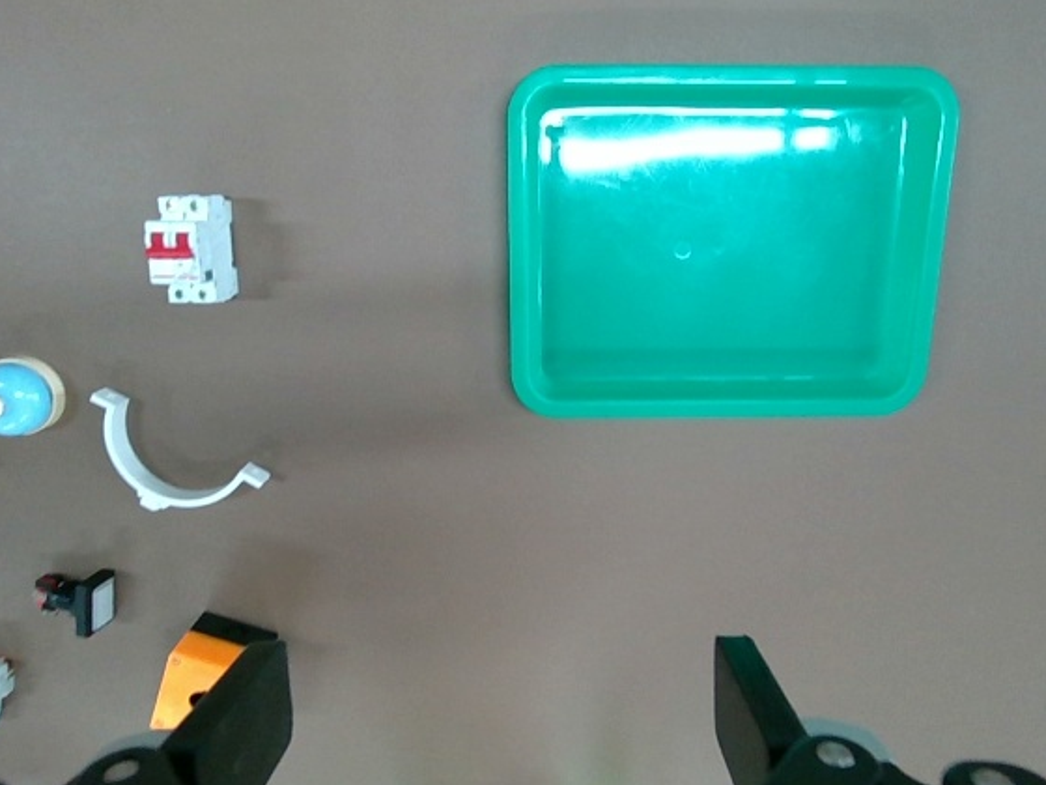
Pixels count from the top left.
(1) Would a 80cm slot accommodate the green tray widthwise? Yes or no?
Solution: Yes.
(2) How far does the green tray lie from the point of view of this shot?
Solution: About 57cm.
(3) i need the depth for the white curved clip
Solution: About 60cm.
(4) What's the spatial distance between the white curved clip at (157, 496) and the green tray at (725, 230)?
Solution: About 52cm.
